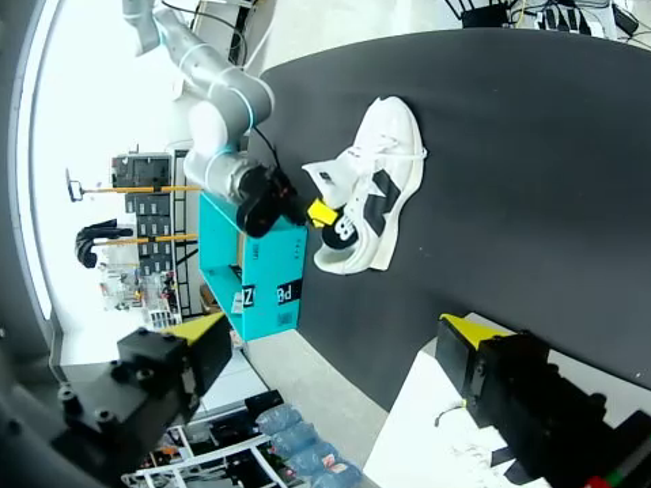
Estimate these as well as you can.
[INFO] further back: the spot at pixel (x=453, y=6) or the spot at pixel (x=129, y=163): spot at pixel (x=129, y=163)
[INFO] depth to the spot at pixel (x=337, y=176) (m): 0.37
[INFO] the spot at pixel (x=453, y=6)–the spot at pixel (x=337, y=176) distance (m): 1.12
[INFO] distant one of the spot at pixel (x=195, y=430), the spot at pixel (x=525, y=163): spot at pixel (x=195, y=430)
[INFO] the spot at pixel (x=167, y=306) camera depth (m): 3.01
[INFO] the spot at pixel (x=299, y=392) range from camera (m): 2.44
